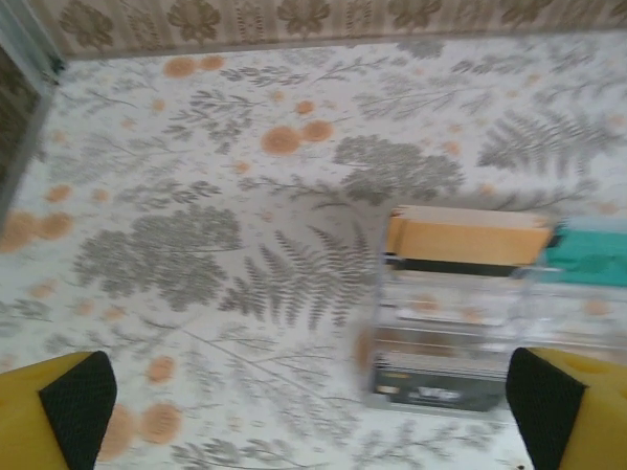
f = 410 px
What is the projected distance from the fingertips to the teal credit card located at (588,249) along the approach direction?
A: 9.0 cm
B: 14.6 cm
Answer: B
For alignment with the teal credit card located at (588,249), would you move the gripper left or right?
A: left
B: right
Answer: B
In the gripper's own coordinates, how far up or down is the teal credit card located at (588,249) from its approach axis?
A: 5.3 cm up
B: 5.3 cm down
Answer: B
